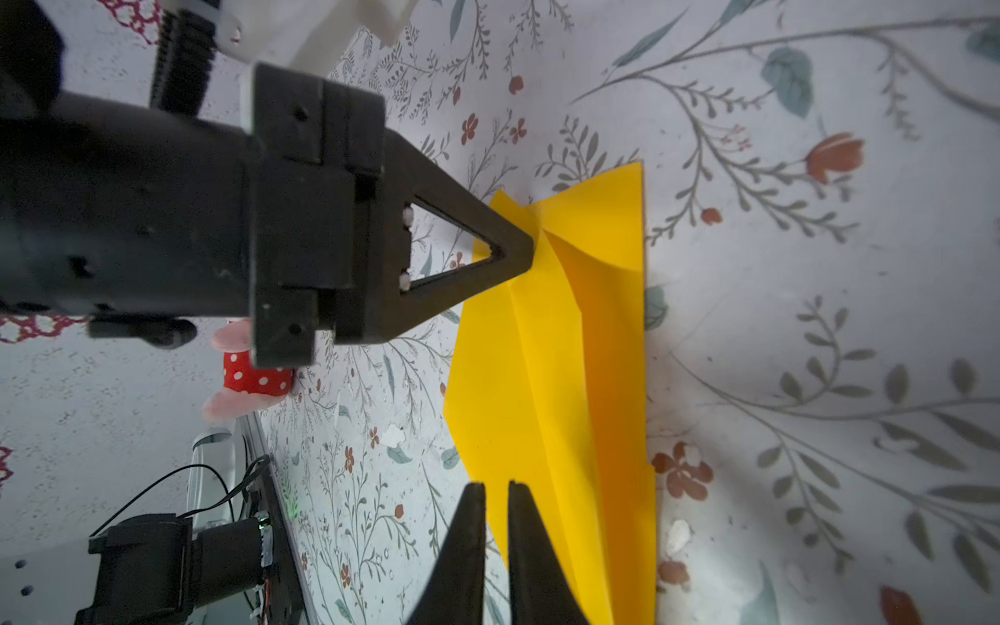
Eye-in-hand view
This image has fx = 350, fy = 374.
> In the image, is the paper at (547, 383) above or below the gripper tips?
Above
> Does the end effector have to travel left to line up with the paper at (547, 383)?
No
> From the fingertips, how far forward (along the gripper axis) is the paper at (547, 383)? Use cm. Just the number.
5.5
